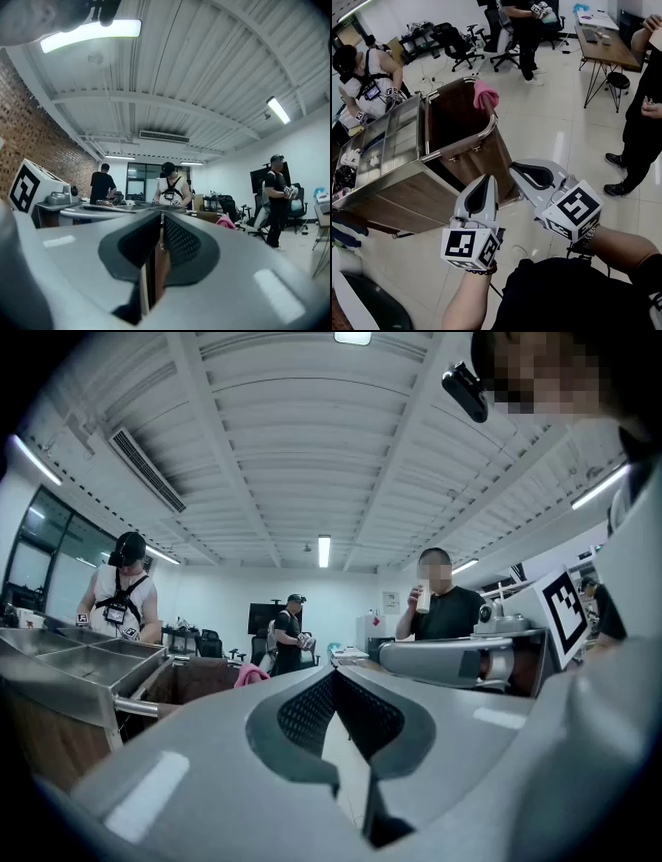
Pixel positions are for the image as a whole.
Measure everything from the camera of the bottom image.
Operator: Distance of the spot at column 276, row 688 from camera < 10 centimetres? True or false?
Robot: true
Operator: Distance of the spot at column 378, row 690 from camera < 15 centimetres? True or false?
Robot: true
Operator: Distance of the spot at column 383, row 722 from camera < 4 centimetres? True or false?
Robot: false
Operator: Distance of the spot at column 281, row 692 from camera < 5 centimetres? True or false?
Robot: false
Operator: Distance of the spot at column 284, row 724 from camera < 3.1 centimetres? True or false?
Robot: false
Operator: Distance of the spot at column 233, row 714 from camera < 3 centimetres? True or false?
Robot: false
